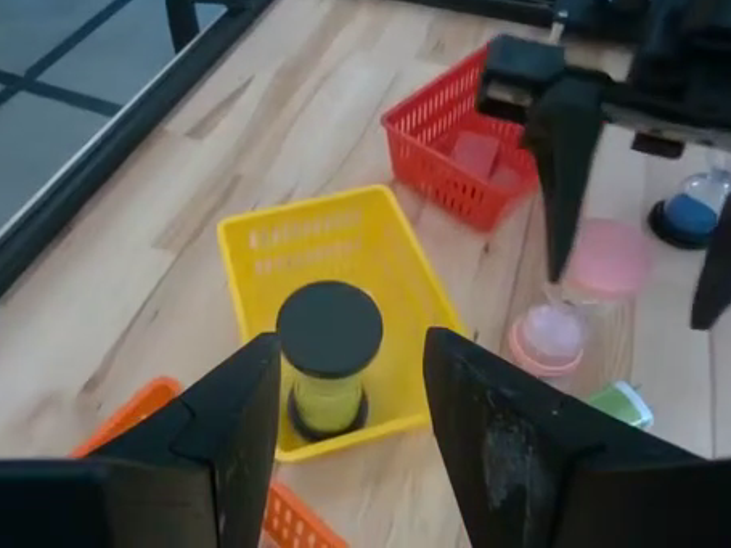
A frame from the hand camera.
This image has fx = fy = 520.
**Question:** you're the gripper. is the pink hourglass-like cylinder near <580, 298> less than 9 centimeters from your fingertips?
**Answer:** No

**Question:** What's the range from the camera to the black-capped cylinder near <326, 355> (cm)? Reply in plain English.
**Answer:** The black-capped cylinder near <326, 355> has a depth from the camera of 21.7 centimeters.

**Question:** Determine, in the wrist camera frame, whether the TCP must shift up or down to point straight at the black-capped cylinder near <326, 355>. Reply in plain English.
**Answer:** Pointing the TCP at the black-capped cylinder near <326, 355> means moving it in the image down.

**Question:** How much do the fingers need to go left or right to get in line with the black-capped cylinder near <326, 355> (cm)? Reply in plain English.
**Answer:** I need to move sideways to line up with the black-capped cylinder near <326, 355>, and the move is 0.4 centimeters to the left.

